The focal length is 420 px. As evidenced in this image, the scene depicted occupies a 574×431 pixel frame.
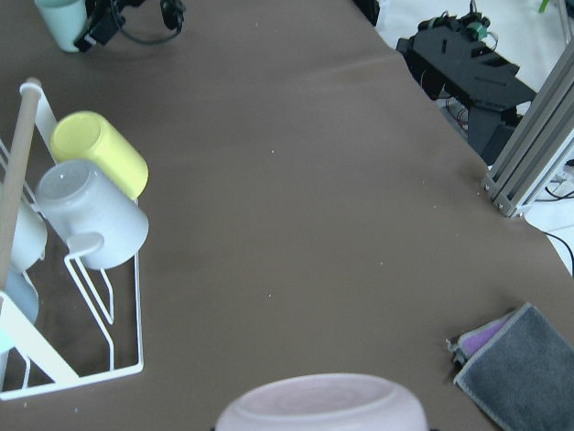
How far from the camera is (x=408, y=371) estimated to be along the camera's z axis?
45.4 cm

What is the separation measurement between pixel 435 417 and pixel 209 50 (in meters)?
0.788

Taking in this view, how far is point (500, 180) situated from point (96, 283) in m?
0.524

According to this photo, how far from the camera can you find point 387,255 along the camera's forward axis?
0.556 meters

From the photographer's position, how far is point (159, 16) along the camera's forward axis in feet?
3.238

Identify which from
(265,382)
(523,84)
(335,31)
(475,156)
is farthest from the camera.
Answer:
(335,31)

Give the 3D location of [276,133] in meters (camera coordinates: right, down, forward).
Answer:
(-0.017, -0.140, 0.719)

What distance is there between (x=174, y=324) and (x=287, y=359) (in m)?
0.133

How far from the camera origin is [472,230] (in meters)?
0.591

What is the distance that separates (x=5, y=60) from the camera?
82.8cm

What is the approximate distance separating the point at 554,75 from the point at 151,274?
511mm

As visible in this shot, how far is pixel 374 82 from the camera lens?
839mm

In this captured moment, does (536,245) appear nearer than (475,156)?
Yes

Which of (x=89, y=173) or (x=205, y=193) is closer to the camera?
(x=89, y=173)

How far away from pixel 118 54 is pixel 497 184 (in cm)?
75.1

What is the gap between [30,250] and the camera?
1.212 feet

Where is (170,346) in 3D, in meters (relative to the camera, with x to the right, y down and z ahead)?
(-0.126, 0.142, 0.458)

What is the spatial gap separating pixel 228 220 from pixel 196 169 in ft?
0.380

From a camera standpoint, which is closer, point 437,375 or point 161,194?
point 437,375

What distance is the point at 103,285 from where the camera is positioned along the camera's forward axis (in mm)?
502

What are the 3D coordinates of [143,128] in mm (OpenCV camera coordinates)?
(-241, -146, 708)

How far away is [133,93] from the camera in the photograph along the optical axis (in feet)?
2.547

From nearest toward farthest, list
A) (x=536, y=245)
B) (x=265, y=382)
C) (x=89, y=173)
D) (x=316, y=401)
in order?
(x=316, y=401), (x=89, y=173), (x=265, y=382), (x=536, y=245)
